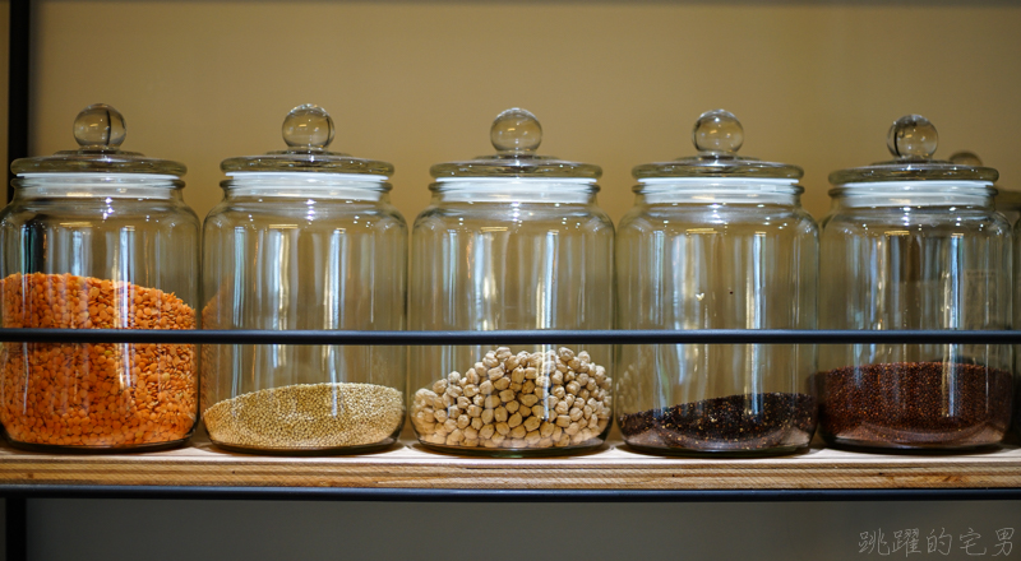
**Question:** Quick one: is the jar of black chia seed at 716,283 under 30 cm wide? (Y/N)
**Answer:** Y

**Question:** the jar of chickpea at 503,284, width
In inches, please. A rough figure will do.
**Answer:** roughly 5 in

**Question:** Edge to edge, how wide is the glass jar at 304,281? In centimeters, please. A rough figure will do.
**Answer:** 13 cm, roughly.

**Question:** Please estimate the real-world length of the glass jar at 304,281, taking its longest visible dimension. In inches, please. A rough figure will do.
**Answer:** close to 9 in

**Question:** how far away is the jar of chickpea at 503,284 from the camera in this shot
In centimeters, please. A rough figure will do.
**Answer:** Approximately 75 cm.

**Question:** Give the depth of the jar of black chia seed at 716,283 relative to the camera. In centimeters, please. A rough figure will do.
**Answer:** 75 cm from the camera.

